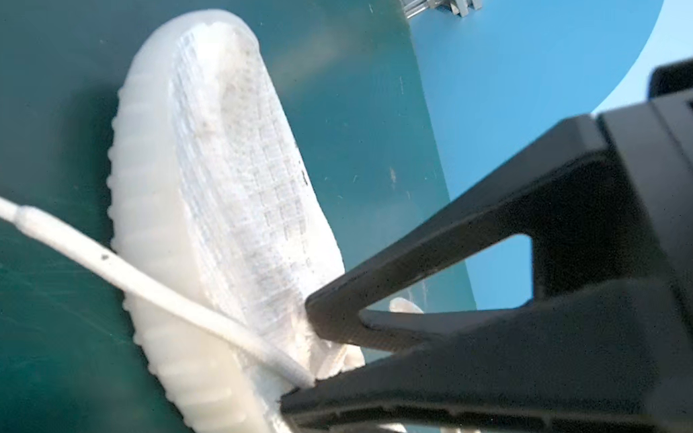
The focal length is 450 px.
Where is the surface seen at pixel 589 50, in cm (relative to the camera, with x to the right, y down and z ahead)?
(31.8, -19.5, 66.5)

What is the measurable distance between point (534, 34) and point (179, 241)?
2.264ft

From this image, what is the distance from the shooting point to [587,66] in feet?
2.18

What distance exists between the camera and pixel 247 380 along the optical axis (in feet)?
0.34

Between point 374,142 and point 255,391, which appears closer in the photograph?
point 255,391

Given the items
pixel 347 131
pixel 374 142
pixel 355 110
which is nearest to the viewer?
pixel 347 131

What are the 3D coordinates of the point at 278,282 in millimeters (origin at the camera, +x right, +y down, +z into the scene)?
(-18, 17, 118)

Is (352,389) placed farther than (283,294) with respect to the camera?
No

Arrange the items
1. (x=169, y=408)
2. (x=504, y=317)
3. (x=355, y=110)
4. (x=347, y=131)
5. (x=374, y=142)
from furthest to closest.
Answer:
1. (x=374, y=142)
2. (x=355, y=110)
3. (x=347, y=131)
4. (x=169, y=408)
5. (x=504, y=317)

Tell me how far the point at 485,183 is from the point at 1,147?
0.11m

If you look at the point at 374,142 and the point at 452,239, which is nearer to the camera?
the point at 452,239

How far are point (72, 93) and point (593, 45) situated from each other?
2.277ft

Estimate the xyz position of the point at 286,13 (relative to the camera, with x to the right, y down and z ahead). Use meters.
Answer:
(-0.034, -0.100, 0.265)

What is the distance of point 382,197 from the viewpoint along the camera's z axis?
350mm

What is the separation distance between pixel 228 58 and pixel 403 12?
61.4 cm

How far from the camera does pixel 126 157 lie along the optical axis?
109 mm

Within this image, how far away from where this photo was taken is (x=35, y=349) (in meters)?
0.09

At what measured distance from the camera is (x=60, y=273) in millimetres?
97

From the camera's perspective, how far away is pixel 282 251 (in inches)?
5.13

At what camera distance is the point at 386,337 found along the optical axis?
12.9cm

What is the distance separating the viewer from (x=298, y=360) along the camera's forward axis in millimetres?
114

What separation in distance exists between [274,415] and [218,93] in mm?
81

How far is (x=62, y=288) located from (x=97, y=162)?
3.4 cm
